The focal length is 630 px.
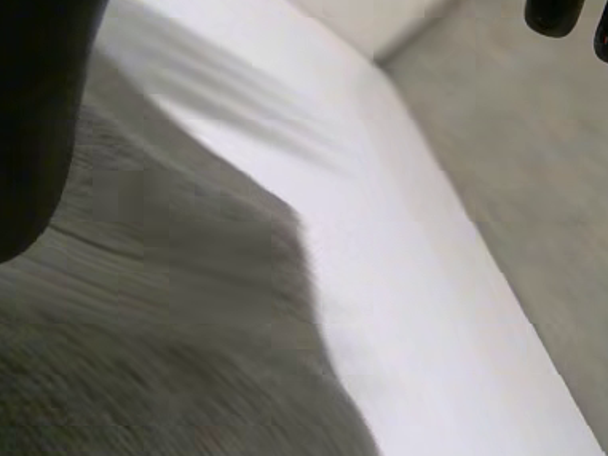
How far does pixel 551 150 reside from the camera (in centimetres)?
67.8

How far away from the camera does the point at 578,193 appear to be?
64.5 centimetres

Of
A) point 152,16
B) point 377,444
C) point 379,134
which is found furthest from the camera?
point 379,134

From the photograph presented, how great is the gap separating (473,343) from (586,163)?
0.909 ft

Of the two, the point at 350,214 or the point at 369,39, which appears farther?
the point at 369,39

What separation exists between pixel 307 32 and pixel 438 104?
20.4cm

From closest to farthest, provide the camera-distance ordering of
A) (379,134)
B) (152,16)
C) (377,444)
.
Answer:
(377,444) → (152,16) → (379,134)

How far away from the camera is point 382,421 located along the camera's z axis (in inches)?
13.62

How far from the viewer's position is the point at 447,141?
0.776 m

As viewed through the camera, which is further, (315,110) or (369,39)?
(369,39)

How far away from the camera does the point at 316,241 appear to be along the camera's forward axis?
0.413m

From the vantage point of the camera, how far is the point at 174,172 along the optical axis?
13.75 inches

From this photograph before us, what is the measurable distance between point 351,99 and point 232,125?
0.264 metres

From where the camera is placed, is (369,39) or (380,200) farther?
(369,39)

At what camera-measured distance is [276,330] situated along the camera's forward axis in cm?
33.2

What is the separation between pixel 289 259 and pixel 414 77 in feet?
1.750

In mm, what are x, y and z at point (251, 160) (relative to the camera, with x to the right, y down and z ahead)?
(-34, -45, 418)

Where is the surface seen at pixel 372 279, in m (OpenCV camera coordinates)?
(0.048, 0.036, 0.438)

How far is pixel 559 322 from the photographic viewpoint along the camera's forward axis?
24.73 inches

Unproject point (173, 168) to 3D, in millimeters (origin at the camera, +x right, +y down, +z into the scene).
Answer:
(-71, -33, 351)

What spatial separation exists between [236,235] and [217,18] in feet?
0.825

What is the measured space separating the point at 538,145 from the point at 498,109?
7.5 cm

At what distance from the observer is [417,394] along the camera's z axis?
0.387 meters
